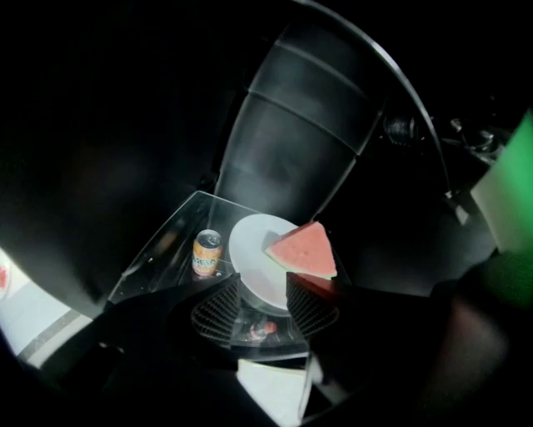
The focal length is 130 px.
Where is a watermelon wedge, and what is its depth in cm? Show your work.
Location: (304, 249)
Edges: (281, 266), (331, 246)
Size in the image = √((331 − 281)² + (266 − 246)²) = 54 px
Actual size ≈ 6.4 cm
Distance from the camera = focal length × actual size ÷ size in the image = 130 × 6.4 ÷ 54 = 15.4 cm
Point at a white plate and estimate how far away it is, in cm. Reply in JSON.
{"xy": [252, 262], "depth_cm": 13.6}
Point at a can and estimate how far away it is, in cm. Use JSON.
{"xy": [206, 251], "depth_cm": 24.2}
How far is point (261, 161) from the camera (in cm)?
26.7
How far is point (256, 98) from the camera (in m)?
0.195
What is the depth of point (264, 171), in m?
0.279
